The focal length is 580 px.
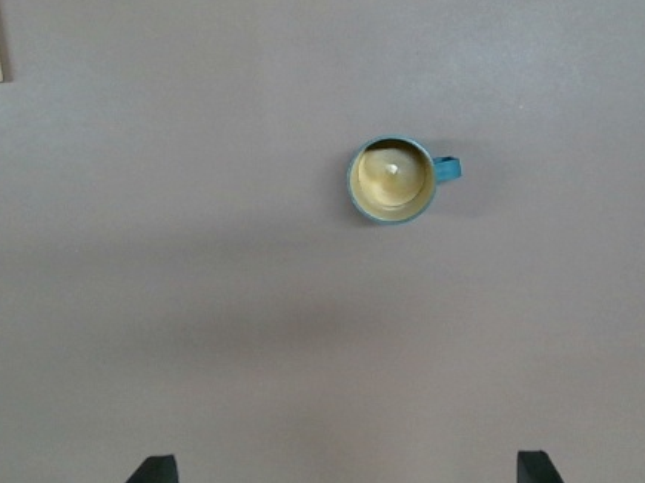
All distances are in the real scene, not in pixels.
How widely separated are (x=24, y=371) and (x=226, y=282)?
0.272 meters

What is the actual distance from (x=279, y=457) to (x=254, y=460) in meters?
0.031

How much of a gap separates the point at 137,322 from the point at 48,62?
0.296 meters

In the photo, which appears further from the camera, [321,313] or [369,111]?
[321,313]

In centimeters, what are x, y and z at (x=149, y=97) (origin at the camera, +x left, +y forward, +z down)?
(18.3, 63.6, -15.4)

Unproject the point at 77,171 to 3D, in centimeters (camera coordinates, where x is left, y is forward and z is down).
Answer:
(26.6, 66.2, -7.7)

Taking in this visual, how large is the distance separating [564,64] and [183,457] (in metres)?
0.626

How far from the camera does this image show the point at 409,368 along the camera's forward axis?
653 millimetres

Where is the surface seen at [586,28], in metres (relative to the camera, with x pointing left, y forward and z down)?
(-0.269, 0.560, -0.217)

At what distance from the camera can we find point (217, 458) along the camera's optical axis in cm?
70.6

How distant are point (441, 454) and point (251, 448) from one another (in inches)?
8.98

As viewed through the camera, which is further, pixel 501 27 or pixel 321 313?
pixel 321 313

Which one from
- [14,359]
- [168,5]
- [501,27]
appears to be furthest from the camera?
[14,359]

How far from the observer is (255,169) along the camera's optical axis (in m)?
0.635

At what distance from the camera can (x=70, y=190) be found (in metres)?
0.667

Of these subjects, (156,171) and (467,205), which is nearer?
(467,205)

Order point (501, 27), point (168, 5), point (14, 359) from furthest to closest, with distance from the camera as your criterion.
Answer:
point (14, 359), point (168, 5), point (501, 27)

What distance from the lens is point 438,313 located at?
63.6 cm

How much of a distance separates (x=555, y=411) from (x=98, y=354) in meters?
0.539

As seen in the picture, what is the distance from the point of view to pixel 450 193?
2.004ft

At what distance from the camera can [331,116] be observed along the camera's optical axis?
613 millimetres

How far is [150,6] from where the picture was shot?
619 mm

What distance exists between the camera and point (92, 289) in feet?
2.250
